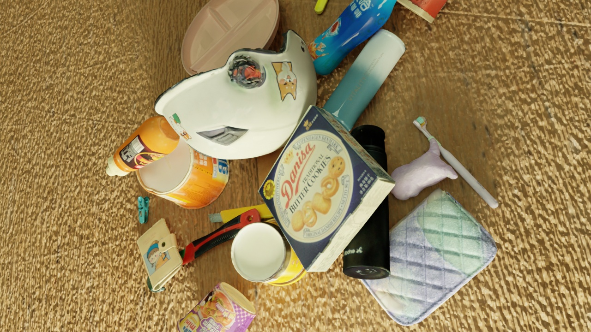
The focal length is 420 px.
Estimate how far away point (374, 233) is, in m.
0.640
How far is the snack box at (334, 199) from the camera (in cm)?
63.9
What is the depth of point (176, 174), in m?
0.739
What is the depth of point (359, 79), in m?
0.691
